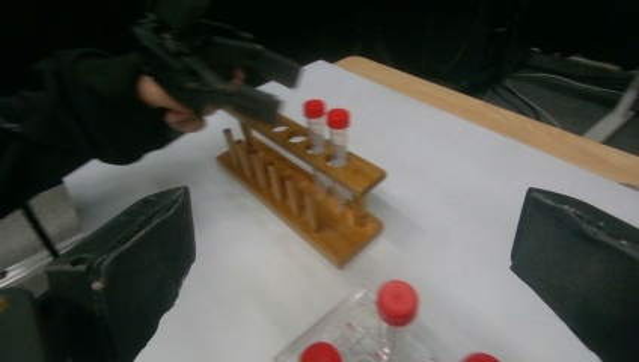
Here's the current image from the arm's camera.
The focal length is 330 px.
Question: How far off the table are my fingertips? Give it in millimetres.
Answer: 204 millimeters

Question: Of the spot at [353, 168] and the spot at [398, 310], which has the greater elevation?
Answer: The spot at [398, 310]

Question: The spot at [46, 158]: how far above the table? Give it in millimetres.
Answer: 102 millimeters

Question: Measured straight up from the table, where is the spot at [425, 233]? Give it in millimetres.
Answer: 0 millimeters

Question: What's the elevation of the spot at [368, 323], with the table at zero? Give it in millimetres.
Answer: 70 millimeters

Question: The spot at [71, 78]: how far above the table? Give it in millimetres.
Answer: 175 millimeters

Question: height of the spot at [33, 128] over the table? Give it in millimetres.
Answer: 138 millimeters

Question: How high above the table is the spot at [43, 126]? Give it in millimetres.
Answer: 138 millimeters

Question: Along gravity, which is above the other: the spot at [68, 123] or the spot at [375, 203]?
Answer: The spot at [68, 123]

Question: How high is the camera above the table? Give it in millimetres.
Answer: 286 millimeters

